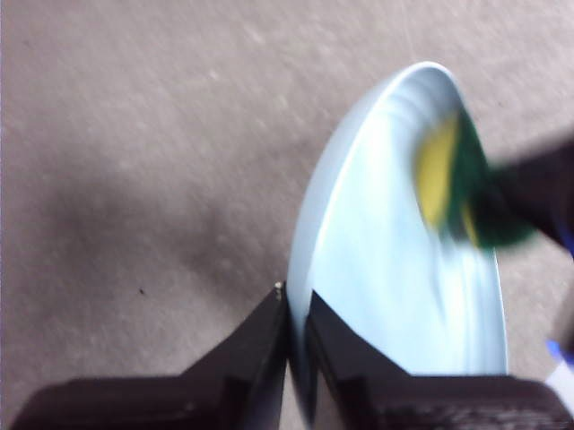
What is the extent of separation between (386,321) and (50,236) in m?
0.24

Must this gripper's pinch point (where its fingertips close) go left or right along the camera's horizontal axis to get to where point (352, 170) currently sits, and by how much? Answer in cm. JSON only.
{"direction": "right", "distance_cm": 2.3}

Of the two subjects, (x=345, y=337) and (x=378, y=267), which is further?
(x=378, y=267)

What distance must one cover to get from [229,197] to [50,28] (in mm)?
220

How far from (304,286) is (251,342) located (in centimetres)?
2.6

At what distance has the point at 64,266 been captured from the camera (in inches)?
11.21

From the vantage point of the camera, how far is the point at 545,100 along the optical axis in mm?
552

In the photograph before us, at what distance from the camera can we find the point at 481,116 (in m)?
0.50

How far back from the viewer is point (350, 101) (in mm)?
439

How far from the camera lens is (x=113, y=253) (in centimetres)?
29.8

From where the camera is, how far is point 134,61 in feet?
1.22

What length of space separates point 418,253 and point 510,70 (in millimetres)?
481

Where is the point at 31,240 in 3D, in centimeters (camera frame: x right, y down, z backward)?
(-18.2, 1.7, -28.5)

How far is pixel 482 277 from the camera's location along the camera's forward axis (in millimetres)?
229

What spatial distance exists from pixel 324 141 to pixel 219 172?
115 millimetres

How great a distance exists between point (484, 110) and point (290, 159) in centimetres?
27.8

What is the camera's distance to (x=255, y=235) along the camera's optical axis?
338mm

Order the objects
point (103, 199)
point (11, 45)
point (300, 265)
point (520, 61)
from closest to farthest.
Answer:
1. point (300, 265)
2. point (103, 199)
3. point (11, 45)
4. point (520, 61)

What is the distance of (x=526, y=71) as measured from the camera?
1.856 feet

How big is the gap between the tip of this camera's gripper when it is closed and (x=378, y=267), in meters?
0.05

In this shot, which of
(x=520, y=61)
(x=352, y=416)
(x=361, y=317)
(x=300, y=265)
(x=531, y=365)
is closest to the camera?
(x=352, y=416)

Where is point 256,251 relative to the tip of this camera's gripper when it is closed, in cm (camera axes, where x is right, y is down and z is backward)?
(-3.1, 0.2, -19.9)

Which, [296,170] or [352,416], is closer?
[352,416]

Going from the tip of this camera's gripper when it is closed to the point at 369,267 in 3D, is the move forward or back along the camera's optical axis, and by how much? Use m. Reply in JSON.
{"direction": "forward", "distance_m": 0.034}

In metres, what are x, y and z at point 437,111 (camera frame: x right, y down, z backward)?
(0.068, -0.049, -0.193)

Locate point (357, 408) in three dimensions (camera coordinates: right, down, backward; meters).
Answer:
(0.009, 0.028, -0.060)

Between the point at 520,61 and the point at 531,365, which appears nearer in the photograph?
the point at 531,365
